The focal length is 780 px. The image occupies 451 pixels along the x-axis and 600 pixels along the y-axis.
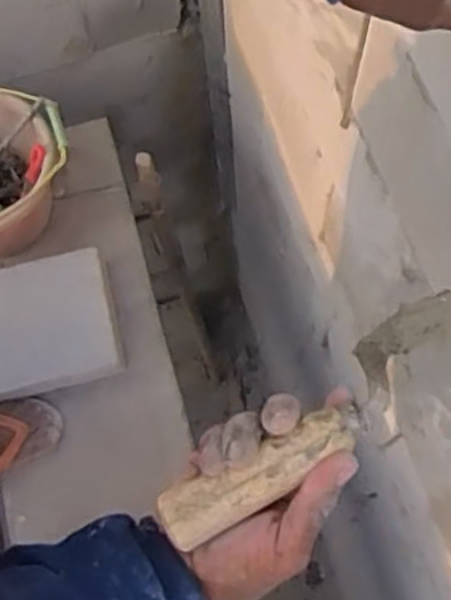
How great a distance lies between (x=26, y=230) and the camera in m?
1.44

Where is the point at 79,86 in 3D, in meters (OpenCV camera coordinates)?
(-0.335, -0.490, 1.747)

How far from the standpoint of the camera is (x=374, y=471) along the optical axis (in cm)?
152.4

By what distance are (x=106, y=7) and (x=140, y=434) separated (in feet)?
2.79

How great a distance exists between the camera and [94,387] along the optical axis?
1334 mm

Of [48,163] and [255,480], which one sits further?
[48,163]

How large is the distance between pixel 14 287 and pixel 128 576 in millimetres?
919

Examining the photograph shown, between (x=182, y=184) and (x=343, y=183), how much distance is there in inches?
55.81

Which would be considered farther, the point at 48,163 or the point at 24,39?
the point at 24,39

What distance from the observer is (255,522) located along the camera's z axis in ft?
1.49

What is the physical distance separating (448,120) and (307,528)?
33.8 cm

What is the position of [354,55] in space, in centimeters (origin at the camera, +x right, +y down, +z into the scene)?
(13.2, -25.2, 78.1)

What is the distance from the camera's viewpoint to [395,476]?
137.1 centimetres

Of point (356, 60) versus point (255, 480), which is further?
point (356, 60)

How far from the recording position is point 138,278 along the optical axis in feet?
4.58

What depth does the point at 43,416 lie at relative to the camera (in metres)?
1.31

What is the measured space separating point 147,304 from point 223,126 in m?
0.74

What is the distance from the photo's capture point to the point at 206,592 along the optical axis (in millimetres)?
454

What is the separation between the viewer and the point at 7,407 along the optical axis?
129.7 cm

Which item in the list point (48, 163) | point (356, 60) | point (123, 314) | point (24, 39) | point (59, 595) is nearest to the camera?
point (59, 595)

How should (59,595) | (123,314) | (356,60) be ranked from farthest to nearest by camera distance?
(123,314)
(356,60)
(59,595)

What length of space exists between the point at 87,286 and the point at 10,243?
225 millimetres

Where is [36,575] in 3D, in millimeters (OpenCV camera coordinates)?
(-104, 150, 446)
